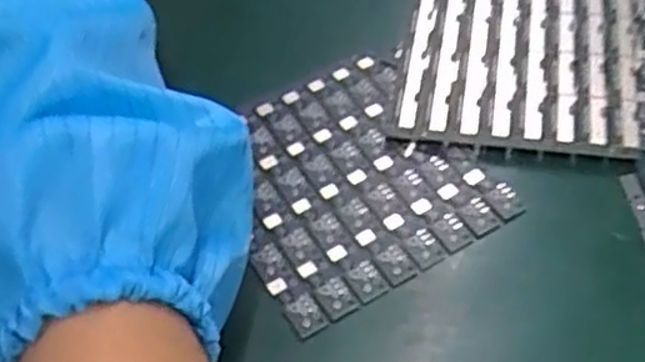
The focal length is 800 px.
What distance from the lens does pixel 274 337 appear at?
0.882 feet

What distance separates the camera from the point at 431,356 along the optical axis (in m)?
0.257

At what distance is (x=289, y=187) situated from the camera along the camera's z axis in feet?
1.005

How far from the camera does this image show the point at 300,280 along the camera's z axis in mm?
281

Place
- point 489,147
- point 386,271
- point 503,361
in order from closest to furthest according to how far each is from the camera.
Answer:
point 503,361, point 386,271, point 489,147

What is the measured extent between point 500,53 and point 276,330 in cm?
15.3

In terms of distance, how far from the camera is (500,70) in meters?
0.331

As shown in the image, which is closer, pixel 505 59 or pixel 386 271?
pixel 386 271

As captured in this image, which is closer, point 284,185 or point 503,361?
point 503,361

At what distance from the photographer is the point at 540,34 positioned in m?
0.342

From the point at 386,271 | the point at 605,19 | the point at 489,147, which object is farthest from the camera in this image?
the point at 605,19

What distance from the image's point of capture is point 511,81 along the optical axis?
328mm

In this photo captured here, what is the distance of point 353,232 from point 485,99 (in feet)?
0.269

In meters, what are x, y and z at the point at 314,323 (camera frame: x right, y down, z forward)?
(-0.003, 0.048, 0.269)

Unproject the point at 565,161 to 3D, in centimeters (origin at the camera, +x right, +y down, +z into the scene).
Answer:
(9.3, -0.7, 30.2)

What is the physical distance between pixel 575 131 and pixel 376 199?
0.082 m

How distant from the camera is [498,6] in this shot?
1.142 feet

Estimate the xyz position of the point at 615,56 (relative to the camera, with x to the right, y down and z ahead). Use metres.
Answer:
(0.122, -0.052, 0.329)

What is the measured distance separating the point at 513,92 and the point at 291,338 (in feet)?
0.446

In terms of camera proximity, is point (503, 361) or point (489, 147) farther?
point (489, 147)

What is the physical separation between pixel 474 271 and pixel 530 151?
2.26 inches

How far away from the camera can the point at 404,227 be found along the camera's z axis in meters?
0.291

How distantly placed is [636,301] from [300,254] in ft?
0.382
